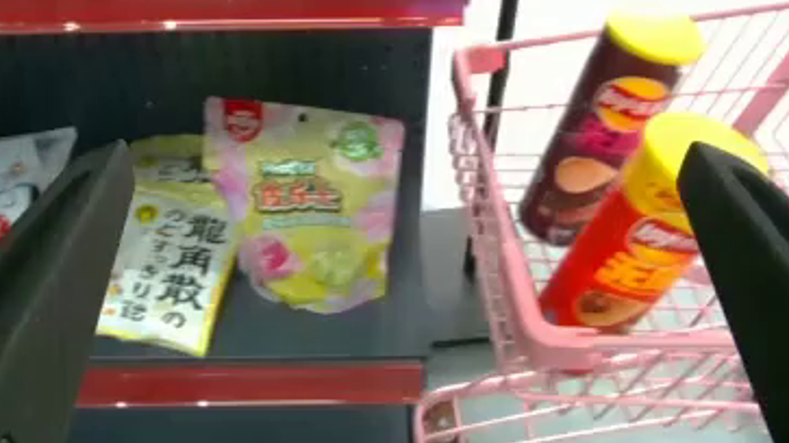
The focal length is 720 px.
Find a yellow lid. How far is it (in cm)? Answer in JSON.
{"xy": [661, 38], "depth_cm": 48.4}
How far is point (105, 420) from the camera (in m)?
1.021
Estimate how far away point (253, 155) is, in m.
0.609
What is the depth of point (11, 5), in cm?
35.3
